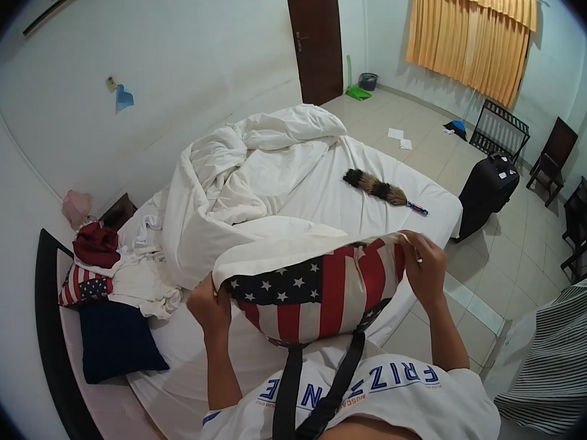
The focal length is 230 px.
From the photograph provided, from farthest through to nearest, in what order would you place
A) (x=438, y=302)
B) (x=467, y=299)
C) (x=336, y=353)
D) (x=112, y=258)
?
(x=467, y=299) > (x=112, y=258) > (x=336, y=353) > (x=438, y=302)

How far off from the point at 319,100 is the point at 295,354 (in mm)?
3028

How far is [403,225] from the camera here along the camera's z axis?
93.7 cm

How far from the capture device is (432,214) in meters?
0.947

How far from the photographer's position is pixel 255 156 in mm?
1197

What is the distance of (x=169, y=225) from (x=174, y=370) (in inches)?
26.30

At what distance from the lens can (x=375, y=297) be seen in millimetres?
367

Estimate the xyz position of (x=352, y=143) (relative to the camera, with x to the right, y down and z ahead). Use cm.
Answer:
(36.3, -47.2, 129.6)

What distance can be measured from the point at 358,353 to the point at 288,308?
151 mm

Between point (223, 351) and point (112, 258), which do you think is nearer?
point (223, 351)

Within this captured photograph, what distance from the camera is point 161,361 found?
2.296 feet

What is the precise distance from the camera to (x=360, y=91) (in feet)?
9.215

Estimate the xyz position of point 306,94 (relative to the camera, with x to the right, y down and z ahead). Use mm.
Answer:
(157, -1573, 2505)

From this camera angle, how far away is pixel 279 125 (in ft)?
3.998

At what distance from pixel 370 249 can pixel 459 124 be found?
2.899 metres

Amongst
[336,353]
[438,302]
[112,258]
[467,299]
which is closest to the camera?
[438,302]

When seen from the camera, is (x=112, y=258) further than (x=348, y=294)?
Yes

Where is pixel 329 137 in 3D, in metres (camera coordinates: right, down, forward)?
(0.215, -0.492, 1.276)

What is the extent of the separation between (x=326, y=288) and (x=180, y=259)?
2.417 feet

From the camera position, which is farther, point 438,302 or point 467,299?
point 467,299

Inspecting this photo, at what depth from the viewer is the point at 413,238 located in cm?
32.7

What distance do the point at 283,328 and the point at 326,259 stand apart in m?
0.171

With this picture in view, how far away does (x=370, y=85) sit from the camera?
284.8cm
